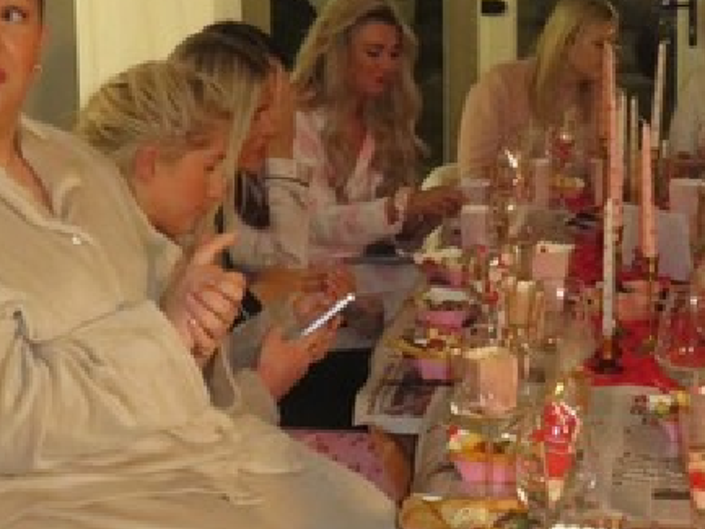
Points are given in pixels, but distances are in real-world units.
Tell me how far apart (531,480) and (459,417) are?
0.43 m

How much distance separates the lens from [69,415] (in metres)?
2.68

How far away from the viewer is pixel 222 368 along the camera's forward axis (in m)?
3.19

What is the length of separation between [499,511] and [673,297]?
746 millimetres

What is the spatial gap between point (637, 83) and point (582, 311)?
5.23 m

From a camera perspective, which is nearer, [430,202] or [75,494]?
[75,494]

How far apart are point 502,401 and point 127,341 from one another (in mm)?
580

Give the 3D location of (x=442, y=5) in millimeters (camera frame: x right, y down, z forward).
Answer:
(410, -1188, 8395)

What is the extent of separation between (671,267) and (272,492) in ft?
4.81

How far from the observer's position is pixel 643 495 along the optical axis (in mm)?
2311

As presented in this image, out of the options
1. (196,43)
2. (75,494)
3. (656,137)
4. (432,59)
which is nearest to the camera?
(75,494)

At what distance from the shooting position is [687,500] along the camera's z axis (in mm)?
2294

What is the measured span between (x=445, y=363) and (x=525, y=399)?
0.46 meters

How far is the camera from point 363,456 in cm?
349

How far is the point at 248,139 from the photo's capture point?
13.4 feet

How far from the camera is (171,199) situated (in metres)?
3.47

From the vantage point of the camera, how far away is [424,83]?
28.2ft

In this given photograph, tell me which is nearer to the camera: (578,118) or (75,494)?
(75,494)

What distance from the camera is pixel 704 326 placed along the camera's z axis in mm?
2700

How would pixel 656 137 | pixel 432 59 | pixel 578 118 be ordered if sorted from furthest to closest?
1. pixel 432 59
2. pixel 578 118
3. pixel 656 137

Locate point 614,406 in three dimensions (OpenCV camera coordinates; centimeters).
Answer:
(40, 22, 277)

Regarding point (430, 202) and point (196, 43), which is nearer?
point (196, 43)

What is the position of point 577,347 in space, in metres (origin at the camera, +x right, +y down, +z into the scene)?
(0.38, 0.14, 3.13)
